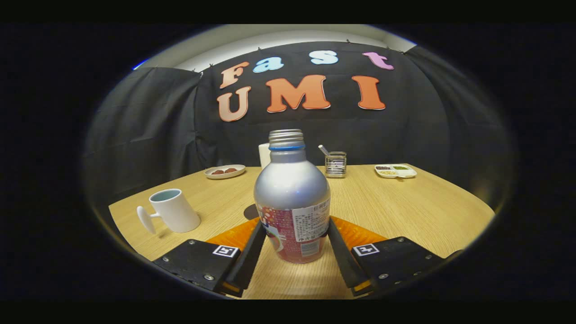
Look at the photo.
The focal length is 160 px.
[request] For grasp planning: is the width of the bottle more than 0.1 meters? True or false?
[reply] False.
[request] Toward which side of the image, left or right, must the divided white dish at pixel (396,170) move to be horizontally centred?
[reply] Left.
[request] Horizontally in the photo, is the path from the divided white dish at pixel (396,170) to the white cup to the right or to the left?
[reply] Left.
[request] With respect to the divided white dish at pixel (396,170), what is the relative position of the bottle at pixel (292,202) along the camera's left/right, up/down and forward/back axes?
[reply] Left by 0.294 meters / down by 0.035 meters / back by 0.311 meters.
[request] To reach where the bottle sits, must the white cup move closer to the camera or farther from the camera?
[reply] Closer.
